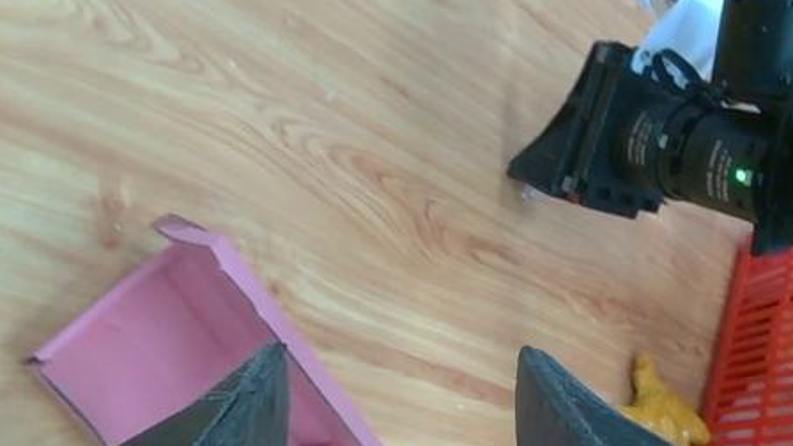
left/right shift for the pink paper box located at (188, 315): 106 mm left.
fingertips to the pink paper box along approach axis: 136 mm.
